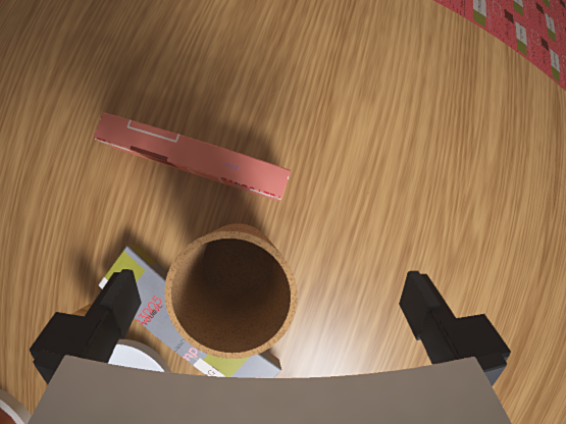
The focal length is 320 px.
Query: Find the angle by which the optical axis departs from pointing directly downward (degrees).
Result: around 6°
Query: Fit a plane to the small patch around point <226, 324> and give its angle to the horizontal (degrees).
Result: around 90°
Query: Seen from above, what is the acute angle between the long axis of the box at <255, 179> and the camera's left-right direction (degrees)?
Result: around 18°
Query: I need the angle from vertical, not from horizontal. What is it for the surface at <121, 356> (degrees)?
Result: around 90°
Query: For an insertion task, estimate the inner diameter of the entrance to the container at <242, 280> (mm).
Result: around 55 mm
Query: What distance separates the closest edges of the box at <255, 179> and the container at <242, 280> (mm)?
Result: around 25 mm
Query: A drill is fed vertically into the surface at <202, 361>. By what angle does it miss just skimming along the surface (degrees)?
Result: around 90°
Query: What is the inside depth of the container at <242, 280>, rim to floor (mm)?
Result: around 106 mm
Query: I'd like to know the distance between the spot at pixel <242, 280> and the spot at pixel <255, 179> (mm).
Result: around 84 mm
